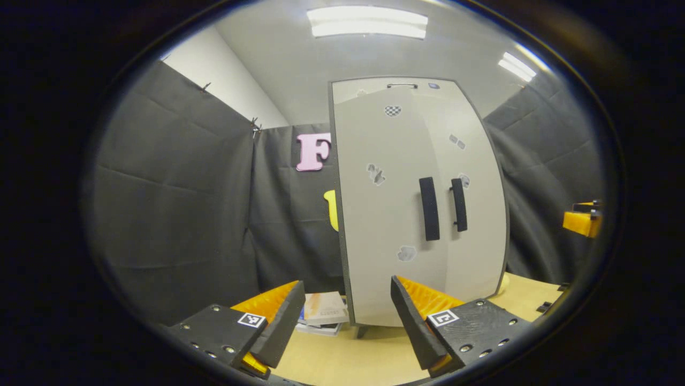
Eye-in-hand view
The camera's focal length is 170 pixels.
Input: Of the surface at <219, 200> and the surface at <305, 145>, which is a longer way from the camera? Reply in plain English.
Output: The surface at <305, 145> is the farther one.
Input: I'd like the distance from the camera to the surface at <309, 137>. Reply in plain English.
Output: About 129.5 centimetres.
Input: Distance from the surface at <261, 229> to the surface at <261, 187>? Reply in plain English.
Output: 34.2 centimetres or so.
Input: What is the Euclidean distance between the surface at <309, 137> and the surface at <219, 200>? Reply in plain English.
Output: It's about 86.6 centimetres.
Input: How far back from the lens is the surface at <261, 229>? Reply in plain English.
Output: Close to 107.6 centimetres.
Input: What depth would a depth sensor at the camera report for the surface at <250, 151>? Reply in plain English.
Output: Roughly 117.6 centimetres.
